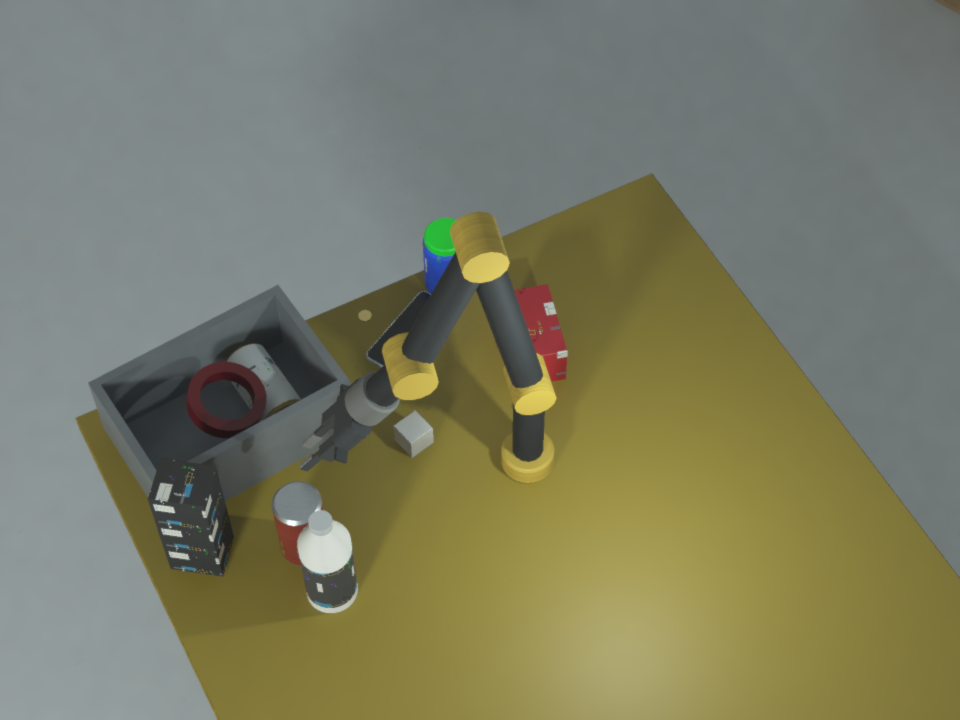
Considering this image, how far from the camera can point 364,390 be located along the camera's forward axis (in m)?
2.186

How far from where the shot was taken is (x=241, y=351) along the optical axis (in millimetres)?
2524

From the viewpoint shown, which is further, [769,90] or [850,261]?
[769,90]

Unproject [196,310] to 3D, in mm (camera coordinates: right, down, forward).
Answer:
(-570, -100, 3576)

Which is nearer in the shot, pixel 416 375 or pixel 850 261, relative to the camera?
pixel 416 375

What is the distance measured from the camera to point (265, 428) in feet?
7.846

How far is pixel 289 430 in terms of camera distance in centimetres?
243.0

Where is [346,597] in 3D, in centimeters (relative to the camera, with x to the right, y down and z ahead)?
(-17.6, 31.4, 234.9)

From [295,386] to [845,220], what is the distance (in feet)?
5.102

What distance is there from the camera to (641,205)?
2755mm

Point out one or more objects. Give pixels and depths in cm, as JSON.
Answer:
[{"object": "box", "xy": [191, 517], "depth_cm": 227.1}]

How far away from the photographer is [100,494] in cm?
334.0

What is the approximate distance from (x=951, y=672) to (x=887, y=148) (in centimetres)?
173.5

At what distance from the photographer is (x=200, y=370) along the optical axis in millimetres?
2455

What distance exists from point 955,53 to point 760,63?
17.18 inches

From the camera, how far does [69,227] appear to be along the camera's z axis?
145.60 inches

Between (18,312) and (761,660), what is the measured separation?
186.7 centimetres

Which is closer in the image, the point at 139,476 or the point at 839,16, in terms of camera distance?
the point at 139,476
